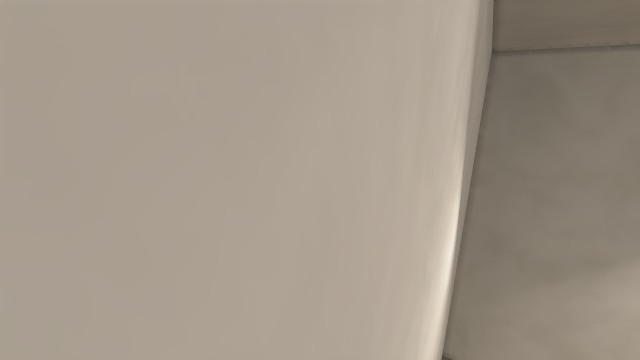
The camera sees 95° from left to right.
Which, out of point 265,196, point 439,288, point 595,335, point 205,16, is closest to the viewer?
point 205,16

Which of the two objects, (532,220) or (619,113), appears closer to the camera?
(619,113)

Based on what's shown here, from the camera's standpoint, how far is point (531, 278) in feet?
7.195

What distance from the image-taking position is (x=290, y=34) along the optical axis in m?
0.076

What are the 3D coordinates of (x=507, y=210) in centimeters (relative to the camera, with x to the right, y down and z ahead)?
(139.9, 22.8, 218.0)

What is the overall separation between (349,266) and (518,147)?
2392 mm

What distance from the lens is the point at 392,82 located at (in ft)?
0.516

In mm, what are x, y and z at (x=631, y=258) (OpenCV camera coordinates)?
(2015, 508, 1890)

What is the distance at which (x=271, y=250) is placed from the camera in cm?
8.3

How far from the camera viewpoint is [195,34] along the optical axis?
52mm

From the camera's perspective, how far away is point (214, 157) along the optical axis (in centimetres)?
6.0

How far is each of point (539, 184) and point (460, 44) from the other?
2.146m

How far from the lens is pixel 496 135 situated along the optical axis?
211.9 cm

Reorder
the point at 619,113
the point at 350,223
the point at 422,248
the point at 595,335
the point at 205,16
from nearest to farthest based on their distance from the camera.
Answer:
the point at 205,16 < the point at 350,223 < the point at 422,248 < the point at 619,113 < the point at 595,335

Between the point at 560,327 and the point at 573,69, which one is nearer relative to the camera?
the point at 573,69

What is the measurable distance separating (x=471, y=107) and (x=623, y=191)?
179.5cm

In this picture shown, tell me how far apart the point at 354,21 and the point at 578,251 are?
8.747 ft

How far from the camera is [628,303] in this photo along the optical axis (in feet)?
6.375

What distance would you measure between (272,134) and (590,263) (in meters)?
2.742

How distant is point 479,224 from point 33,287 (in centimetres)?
262.1

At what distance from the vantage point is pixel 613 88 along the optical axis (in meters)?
1.772

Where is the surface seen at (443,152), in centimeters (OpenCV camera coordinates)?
(17.3, -3.9, 41.0)
